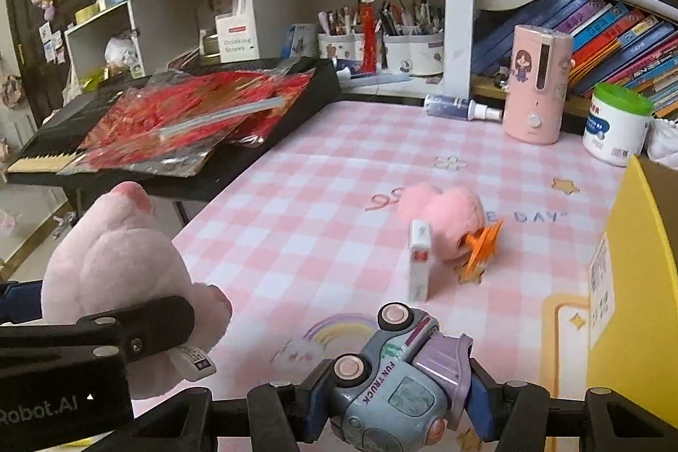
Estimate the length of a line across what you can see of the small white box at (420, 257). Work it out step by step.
Physical size ~ 6.3 cm
Edge pixels: (420, 220), (420, 301)
Apparent size = 301 - 220 = 81 px
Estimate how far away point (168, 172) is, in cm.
36.5
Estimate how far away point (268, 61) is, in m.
0.613
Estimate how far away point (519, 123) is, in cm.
49.3
